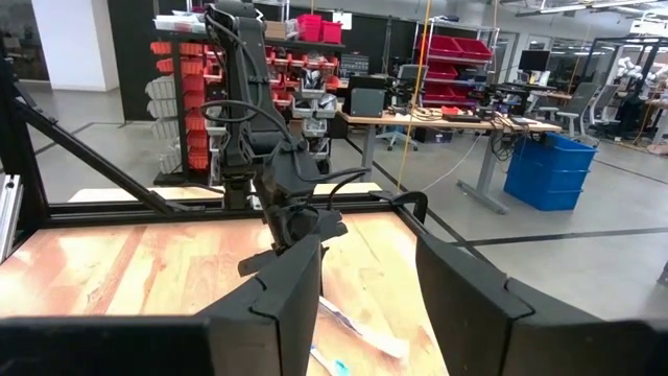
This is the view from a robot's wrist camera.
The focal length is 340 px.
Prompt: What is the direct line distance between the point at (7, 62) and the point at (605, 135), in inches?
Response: 284.2

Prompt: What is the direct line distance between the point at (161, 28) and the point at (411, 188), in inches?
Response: 97.1

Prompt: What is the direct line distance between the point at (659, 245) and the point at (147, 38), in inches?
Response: 215.0

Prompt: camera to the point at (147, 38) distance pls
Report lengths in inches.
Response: 156.1

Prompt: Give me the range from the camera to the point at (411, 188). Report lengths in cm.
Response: 331.3

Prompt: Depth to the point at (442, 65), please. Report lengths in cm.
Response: 503.8

